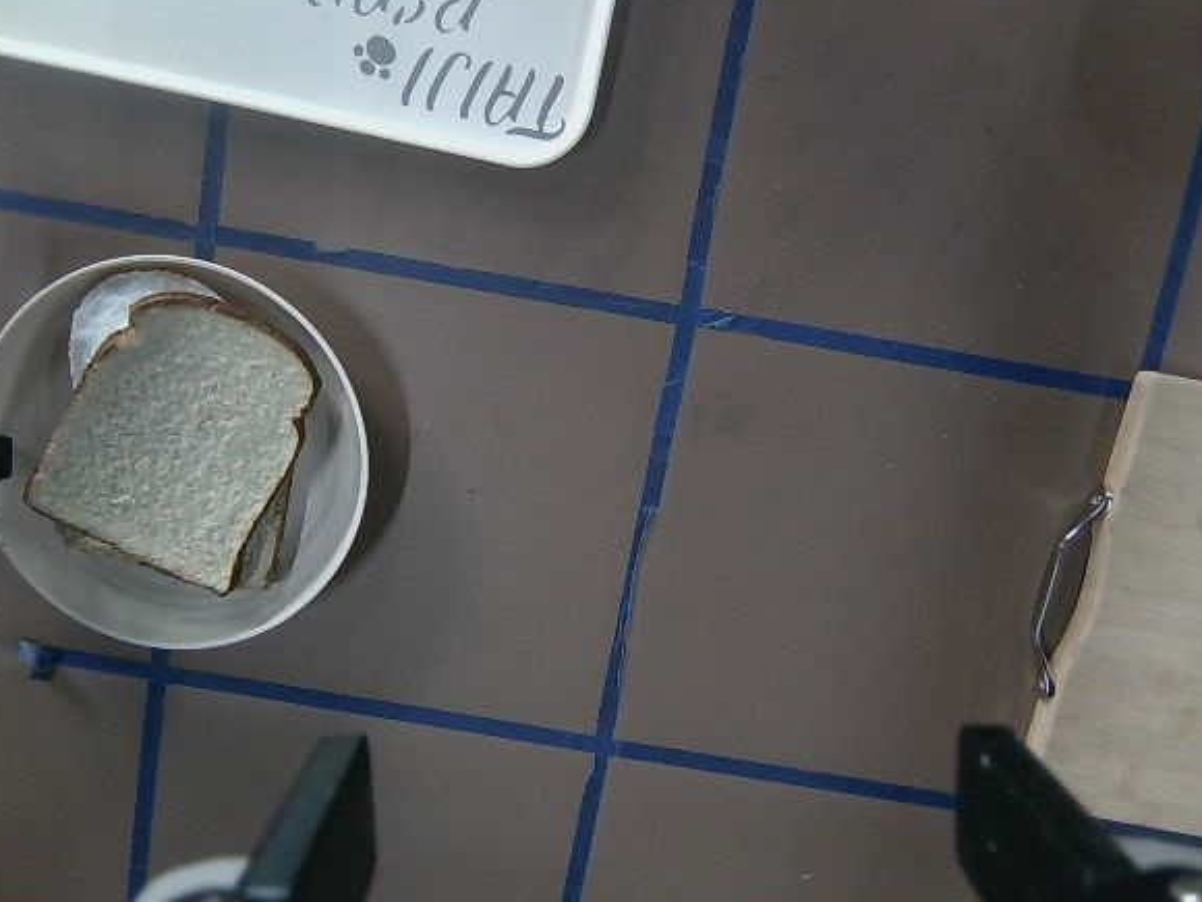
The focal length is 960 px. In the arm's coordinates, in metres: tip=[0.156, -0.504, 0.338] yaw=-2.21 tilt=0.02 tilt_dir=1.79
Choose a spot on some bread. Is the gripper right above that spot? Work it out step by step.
Bread: pixel (170, 455)
Spot straight below the gripper: (621, 445)
Offset right in the image ~ -0.215 m
Offset up in the image ~ 0.005 m
Image right, in the arm's axes = (cos(yaw), sin(yaw)) = (cos(-2.21), sin(-2.21)) = (-0.597, -0.803)
Image up, in the arm's axes = (-sin(yaw), cos(yaw)) = (0.803, -0.597)
Move = offset right * image right + offset up * image up = -0.215 * (-0.597, -0.803) + 0.005 * (0.803, -0.597) = (0.132, 0.170) m
Goal = tip + move = (0.156, -0.504) + (0.132, 0.170) = (0.288, -0.334) m
Distance to move = sqrt(0.132**2 + 0.170**2) = 0.215 m
Lined up (within 0.02 m)? 0.215 >= 0.02, so no
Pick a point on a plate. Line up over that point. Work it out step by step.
Plate: pixel (133, 602)
Spot straight below the gripper: (621, 445)
Offset right in the image ~ -0.258 m
Offset up in the image ~ -0.079 m
Image right, in the arm's axes = (cos(yaw), sin(yaw)) = (cos(-2.21), sin(-2.21)) = (-0.597, -0.803)
Image up, in the arm's axes = (-sin(yaw), cos(yaw)) = (0.803, -0.597)
Move = offset right * image right + offset up * image up = -0.258 * (-0.597, -0.803) + (-0.079) * (0.803, -0.597) = (0.091, 0.254) m
Goal = tip + move = (0.156, -0.504) + (0.091, 0.254) = (0.247, -0.250) m
Distance to move = sqrt(0.091**2 + 0.254**2) = 0.270 m
Already lined up (within 0.02 m)? 0.270 >= 0.02, so no
